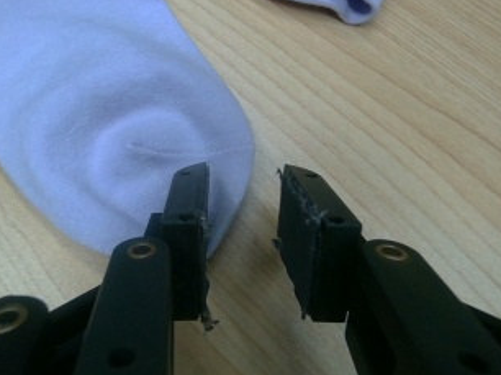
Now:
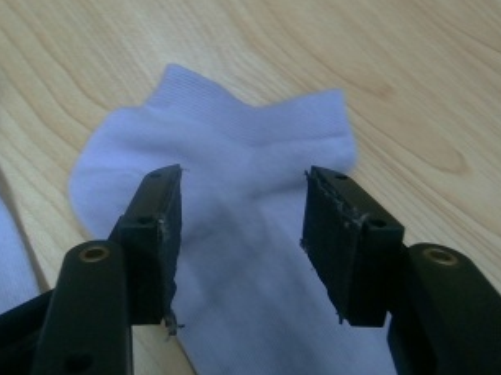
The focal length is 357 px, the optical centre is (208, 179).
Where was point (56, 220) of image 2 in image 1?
[210, 19]
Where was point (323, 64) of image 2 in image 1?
out of view
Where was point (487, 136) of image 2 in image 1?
out of view
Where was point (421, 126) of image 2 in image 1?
out of view
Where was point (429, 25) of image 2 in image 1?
out of view
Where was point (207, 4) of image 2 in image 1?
out of view
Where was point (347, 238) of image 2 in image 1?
on the gripper
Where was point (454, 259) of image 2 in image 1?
on the gripper
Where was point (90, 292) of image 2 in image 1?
on the gripper
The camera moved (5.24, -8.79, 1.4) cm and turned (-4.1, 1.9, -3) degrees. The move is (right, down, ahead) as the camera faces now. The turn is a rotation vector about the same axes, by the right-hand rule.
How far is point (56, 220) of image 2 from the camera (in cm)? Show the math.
In image 1: (210, 19)
Lens distortion: small
With the camera's turn undone = (210, 19) rotated by (4.1, -1.9, 3) degrees = (207, -13)
Shift in y = -13 − 220 = -233 px
Pixels from centre = -13 − 179 = -192 px
Depth = (focal length × move down − pixels from centre × move ahead) ÷ shift = (357 × (-8.79) − (-192) × 1.4) ÷ (-233) = (-3138.03 − (-268.8)) ÷ (-233) = -2869.23 ÷ (-233) = 12.3 cm
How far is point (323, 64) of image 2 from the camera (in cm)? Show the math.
In image 1: out of view, so can't triangulate
Depth ≈ 15.0 cm
